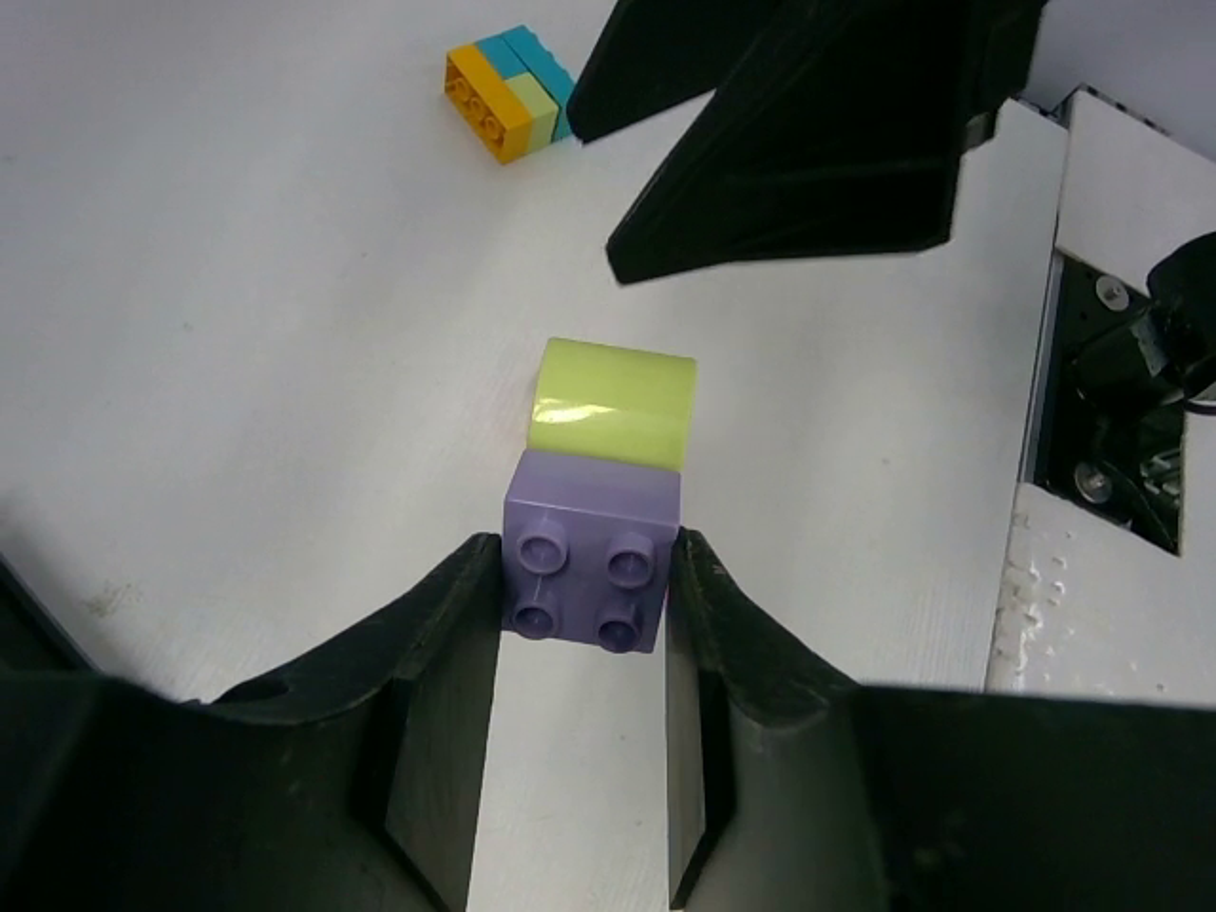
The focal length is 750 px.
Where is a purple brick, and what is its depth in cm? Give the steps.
Pixel: (589, 523)
Opposite edges: (571, 638), (600, 460)
Size in pixels = sqrt((600 - 571)**2 + (638 - 460)**2) = 180 px
Actual size ~ 3.4 cm
Depth = focal length * actual size / size in pixels = 750 * 3.4 / 180 = 14.2 cm
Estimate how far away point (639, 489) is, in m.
0.138
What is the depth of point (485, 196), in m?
0.443
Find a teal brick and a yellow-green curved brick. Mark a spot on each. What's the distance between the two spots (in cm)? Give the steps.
Teal brick: at (504, 61), depth ~ 44.0 cm
Yellow-green curved brick: at (610, 403), depth ~ 14.7 cm
Offset in the image plane ~ 23.7 cm
Depth offset = 44.0 - 14.7 = 29.3 cm
Total distance = sqrt(offset in the image plane**2 + depth offset**2) = sqrt(23.7**2 + 29.3**2) = 37.7 cm
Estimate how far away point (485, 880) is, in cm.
32.9
